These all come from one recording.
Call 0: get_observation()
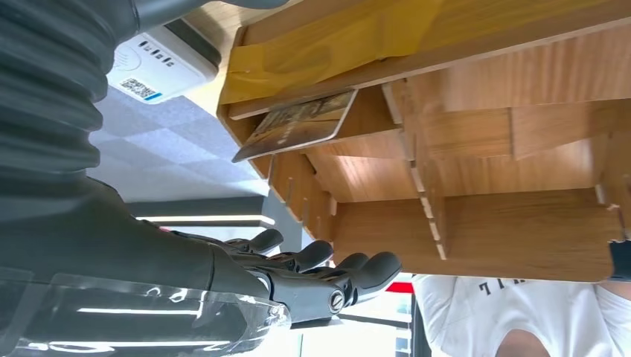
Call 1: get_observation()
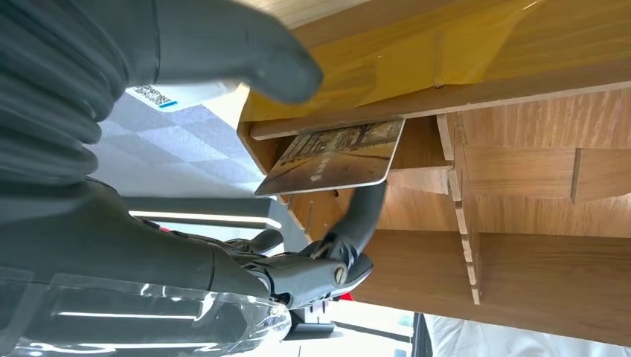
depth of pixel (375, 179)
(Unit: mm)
99 millimetres.

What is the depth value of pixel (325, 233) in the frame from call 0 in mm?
279 millimetres.

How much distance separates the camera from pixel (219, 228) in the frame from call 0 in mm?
2454 millimetres.

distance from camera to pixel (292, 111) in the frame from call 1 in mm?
153 millimetres.

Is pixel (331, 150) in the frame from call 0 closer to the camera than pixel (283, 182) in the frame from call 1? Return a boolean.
False

